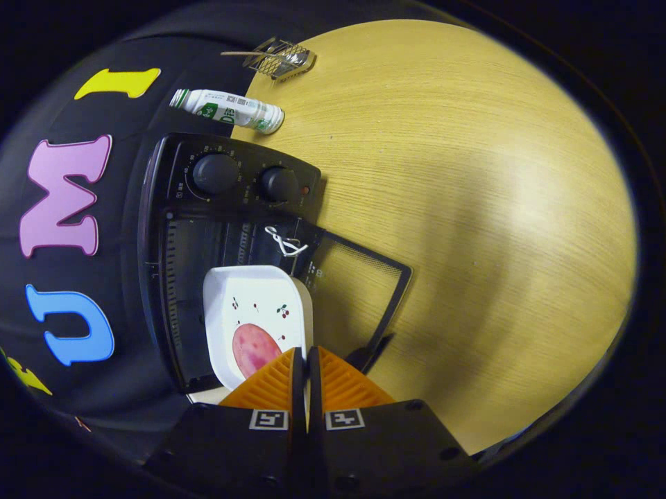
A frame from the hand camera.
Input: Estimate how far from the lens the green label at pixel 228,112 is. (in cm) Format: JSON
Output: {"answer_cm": 25.4}
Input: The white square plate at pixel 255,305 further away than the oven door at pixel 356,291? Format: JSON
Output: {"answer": false}
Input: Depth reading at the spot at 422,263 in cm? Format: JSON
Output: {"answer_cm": 21.3}
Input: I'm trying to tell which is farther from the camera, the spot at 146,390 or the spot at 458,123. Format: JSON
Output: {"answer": "spot at 146,390"}
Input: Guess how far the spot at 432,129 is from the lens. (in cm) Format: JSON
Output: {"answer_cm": 18.8}
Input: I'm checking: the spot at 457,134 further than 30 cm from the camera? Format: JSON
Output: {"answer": false}
